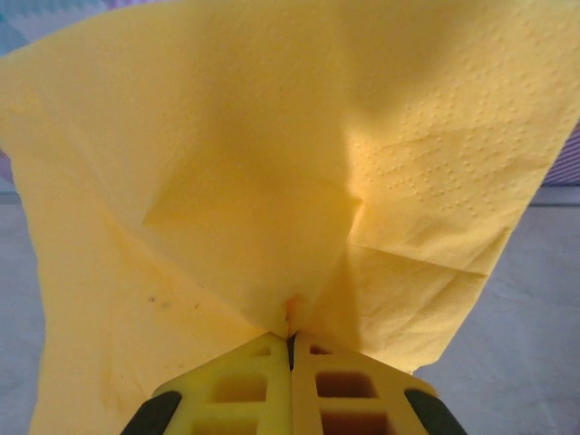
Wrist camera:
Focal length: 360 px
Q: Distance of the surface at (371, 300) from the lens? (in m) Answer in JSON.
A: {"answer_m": 0.10}
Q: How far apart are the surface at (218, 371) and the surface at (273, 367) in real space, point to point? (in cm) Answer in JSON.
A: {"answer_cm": 1}
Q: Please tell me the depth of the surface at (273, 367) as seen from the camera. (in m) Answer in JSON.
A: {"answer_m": 0.07}
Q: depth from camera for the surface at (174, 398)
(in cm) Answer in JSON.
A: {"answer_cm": 6}
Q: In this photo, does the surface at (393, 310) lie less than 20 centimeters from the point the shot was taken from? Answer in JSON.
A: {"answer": true}
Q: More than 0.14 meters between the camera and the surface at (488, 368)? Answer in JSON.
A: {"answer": true}
